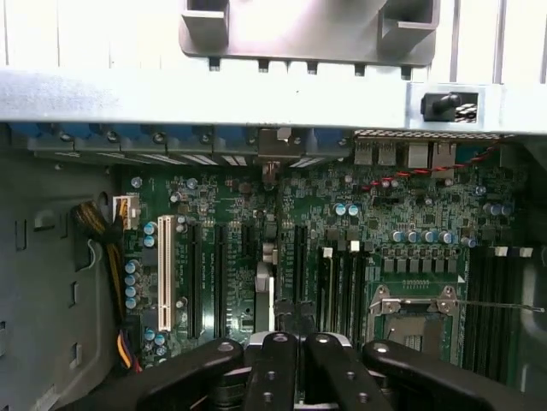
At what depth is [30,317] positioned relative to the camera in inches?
6.39

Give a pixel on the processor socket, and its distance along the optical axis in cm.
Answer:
[414,312], 27.0 cm

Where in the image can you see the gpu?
(264, 296)

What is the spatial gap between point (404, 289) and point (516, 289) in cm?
9.6

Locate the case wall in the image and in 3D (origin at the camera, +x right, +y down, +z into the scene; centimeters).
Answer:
[172,98], at (-3.2, -3.5, 10.7)

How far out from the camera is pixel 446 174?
0.236 metres

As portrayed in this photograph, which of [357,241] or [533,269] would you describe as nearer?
[357,241]

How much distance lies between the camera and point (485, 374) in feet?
0.914

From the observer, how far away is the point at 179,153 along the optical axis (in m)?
0.158

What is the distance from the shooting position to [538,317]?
0.266m

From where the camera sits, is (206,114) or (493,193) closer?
(206,114)

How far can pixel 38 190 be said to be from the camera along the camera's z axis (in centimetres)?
16.6

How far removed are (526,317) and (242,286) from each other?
23.6 cm

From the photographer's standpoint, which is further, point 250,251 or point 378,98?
point 250,251

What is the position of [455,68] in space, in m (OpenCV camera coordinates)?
(0.154, -0.118, 0.280)

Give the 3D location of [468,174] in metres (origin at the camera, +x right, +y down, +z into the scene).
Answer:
(0.157, -0.028, 0.267)

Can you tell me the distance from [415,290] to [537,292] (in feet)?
0.319

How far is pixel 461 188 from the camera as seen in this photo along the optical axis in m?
0.268

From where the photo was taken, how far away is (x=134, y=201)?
0.244 meters
